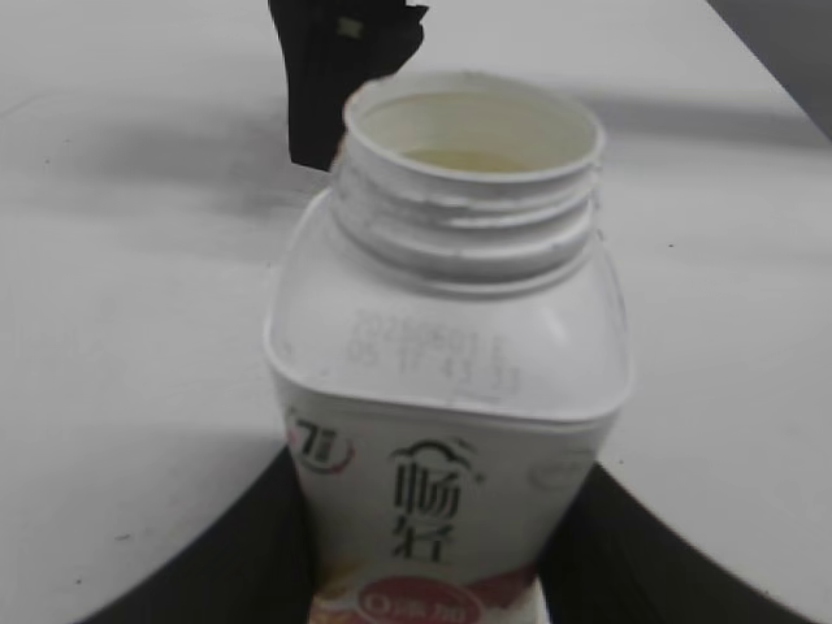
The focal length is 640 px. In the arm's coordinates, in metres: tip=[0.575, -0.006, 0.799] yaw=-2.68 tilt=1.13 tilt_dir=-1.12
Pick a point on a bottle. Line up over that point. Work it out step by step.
Bottle: at (449, 390)
Where the gripper would land: (430, 479)
Gap right in the image ≈ 0.001 m
Gap up in the image ≈ -0.009 m, ignoring height (the point only appears above the landing spot because of the viewpoint)
Image right, in the arm's axes = (cos(yaw), sin(yaw)) = (cos(-2.68), sin(-2.68)) = (-0.895, -0.445)
Image up, in the arm's axes = (-sin(yaw), cos(yaw)) = (0.445, -0.895)
Move = gap right · image right + gap up · image up = 0.001 · (-0.895, -0.445) + (-0.009) · (0.445, -0.895) = (-0.005, 0.008) m
Target = tip + move = (0.575, -0.006) + (-0.005, 0.008) = (0.570, 0.002) m
Distance to move = √((-0.005)² + 0.008²) = 0.009 m
Lined up before the move (within 0.02 m)? 0.009 < 0.02, so yes
